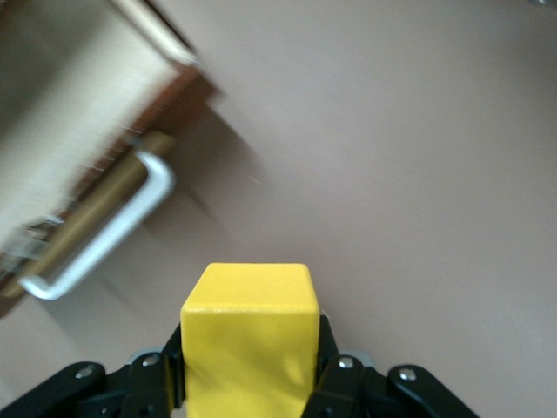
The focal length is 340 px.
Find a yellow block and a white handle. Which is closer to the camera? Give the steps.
Yellow block: pixel (250, 315), depth ~ 12.4 cm
White handle: pixel (157, 186), depth ~ 27.5 cm
Compare the depths: 12.4 < 27.5
Closer: yellow block
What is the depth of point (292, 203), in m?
0.42
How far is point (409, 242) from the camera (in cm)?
40.9
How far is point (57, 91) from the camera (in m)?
0.32
